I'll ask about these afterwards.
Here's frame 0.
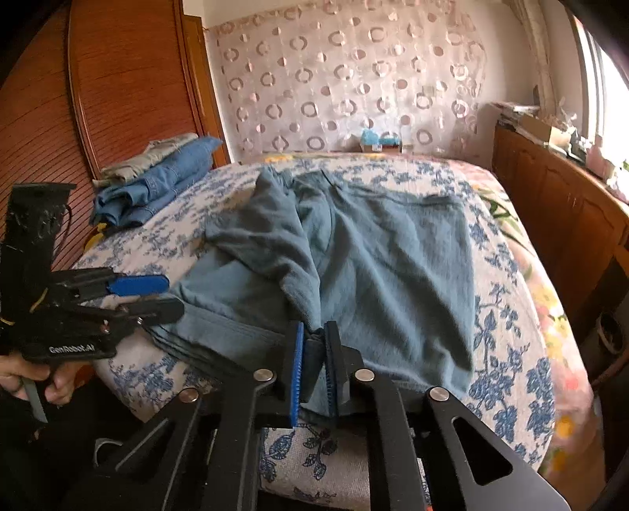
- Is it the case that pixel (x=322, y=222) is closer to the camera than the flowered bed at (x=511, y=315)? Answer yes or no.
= no
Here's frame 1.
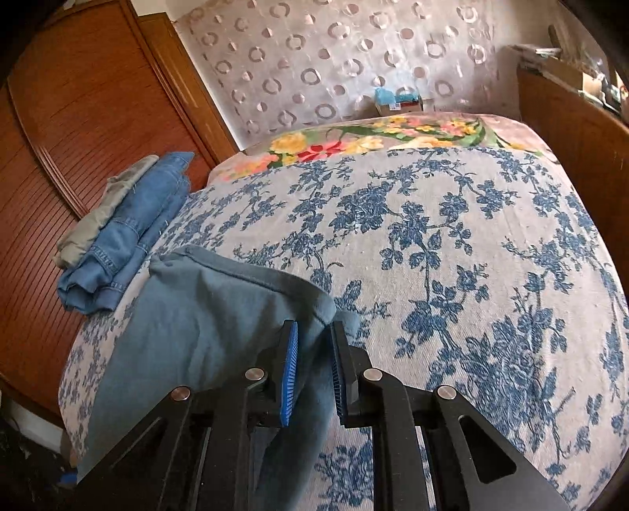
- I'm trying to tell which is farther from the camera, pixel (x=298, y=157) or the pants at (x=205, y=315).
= pixel (x=298, y=157)
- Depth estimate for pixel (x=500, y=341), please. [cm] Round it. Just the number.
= 10
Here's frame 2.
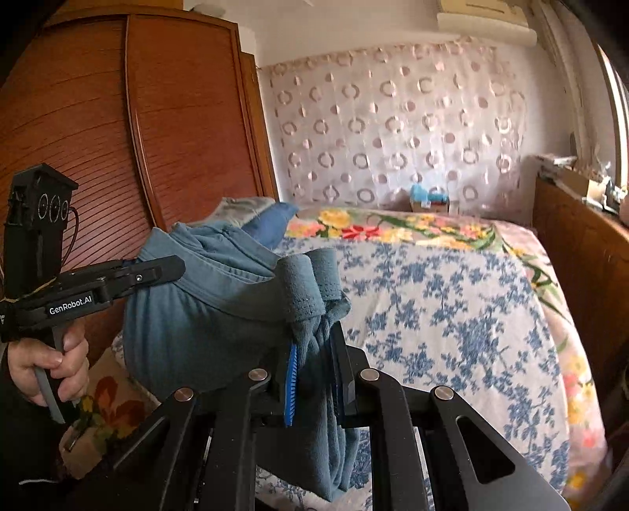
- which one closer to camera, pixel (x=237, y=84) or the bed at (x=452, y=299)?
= bed at (x=452, y=299)
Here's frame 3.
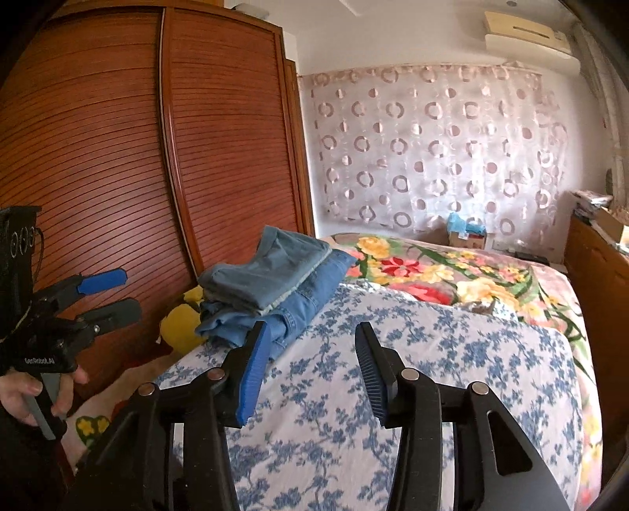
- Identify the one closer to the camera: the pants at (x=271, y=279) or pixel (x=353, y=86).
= pants at (x=271, y=279)
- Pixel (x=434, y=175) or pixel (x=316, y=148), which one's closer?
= pixel (x=434, y=175)
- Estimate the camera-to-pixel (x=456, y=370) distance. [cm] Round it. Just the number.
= 29
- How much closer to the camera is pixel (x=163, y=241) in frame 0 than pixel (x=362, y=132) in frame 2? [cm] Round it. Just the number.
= 146
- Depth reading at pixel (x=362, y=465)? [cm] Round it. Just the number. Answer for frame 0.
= 10
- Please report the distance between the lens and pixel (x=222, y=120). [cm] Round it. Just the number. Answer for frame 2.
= 100
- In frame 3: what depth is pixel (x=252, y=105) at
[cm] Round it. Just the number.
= 91
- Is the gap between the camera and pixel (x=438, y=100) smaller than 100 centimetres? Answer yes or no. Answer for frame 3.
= no
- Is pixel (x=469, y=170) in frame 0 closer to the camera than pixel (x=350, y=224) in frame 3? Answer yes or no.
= yes
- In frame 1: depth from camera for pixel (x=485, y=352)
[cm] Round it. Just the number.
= 10
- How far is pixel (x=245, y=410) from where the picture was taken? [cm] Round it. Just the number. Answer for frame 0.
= 6
